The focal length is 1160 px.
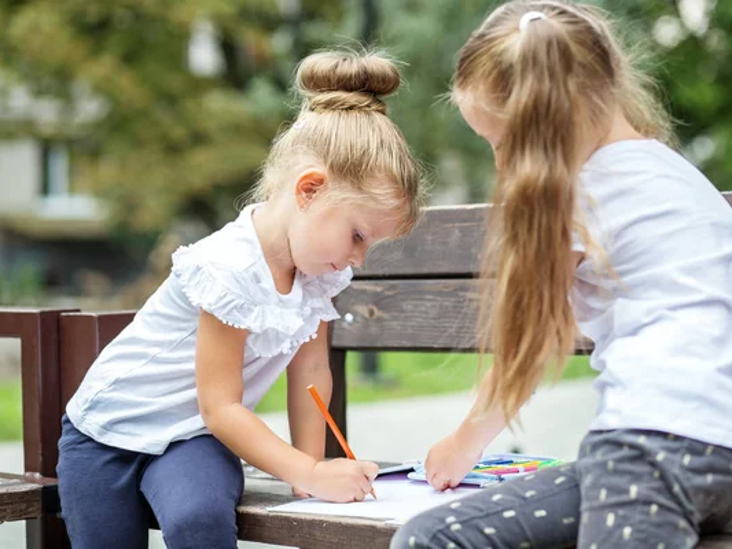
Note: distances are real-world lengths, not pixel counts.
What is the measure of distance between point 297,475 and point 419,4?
10466 millimetres

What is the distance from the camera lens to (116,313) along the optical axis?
2.76 m

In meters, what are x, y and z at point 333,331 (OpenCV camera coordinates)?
(-0.09, 0.15, 3.01)

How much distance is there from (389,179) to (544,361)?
567 mm

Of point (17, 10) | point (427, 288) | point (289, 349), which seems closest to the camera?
point (289, 349)

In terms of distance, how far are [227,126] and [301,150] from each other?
35.6 ft

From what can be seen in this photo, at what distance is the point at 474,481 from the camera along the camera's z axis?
2255 mm

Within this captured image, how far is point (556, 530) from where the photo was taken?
1797mm

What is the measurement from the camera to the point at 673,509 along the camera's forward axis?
1.67 metres

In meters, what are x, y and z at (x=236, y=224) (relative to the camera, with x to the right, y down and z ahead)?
(-0.26, -0.10, 2.36)

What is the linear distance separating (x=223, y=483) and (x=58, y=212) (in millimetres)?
22363

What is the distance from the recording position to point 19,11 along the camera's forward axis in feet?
34.4

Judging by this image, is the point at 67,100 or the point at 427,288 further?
the point at 67,100

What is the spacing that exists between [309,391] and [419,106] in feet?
30.7

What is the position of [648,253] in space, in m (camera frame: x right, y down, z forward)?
(0.44, -0.03, 1.82)

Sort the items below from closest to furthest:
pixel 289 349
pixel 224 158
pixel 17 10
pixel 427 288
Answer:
1. pixel 289 349
2. pixel 427 288
3. pixel 17 10
4. pixel 224 158

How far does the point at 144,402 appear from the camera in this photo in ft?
7.70

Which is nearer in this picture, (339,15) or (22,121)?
(22,121)

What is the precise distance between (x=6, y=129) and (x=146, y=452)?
10349mm

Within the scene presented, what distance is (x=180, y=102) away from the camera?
41.1 feet

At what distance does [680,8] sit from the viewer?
619 inches

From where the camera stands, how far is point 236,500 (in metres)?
2.23

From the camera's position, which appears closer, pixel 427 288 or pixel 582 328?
pixel 582 328
